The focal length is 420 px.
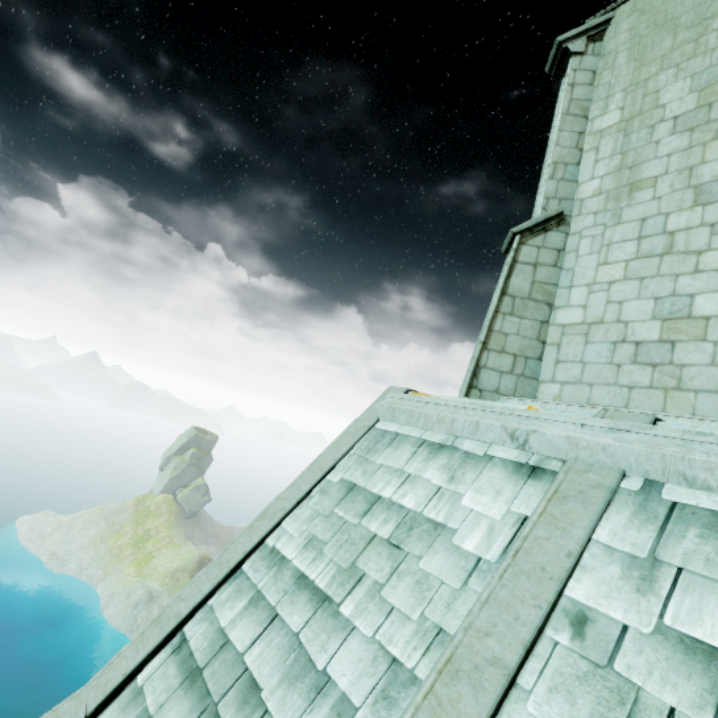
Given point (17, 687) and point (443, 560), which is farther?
point (17, 687)

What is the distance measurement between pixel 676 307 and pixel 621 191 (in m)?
2.47

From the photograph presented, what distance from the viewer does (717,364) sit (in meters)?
5.80

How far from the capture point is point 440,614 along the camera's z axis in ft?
13.4

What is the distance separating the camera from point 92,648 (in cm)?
5373

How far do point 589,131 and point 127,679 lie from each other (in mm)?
11768

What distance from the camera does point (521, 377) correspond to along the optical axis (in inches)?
304

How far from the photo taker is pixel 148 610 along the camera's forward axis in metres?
57.3

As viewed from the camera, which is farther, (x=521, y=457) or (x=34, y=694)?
(x=34, y=694)

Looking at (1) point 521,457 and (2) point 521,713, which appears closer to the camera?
(2) point 521,713

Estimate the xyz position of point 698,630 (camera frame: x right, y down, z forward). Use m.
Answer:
(2.40, 1.93, 3.10)

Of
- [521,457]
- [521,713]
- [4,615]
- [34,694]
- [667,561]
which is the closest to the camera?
[521,713]

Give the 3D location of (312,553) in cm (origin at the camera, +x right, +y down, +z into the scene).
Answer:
(-63, 261, 558)

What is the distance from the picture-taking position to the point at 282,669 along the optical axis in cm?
437

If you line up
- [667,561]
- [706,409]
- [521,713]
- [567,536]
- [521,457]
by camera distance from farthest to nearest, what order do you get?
1. [706,409]
2. [521,457]
3. [567,536]
4. [667,561]
5. [521,713]

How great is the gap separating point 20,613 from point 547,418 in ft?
270

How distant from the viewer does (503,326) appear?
313 inches

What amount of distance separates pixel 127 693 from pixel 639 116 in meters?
11.8

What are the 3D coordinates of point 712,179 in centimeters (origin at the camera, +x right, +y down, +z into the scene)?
(520, -264, 654)

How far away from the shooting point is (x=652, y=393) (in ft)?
20.6

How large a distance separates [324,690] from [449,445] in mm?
3267

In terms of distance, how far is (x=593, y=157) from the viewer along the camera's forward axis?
8228mm

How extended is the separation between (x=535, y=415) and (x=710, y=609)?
265cm
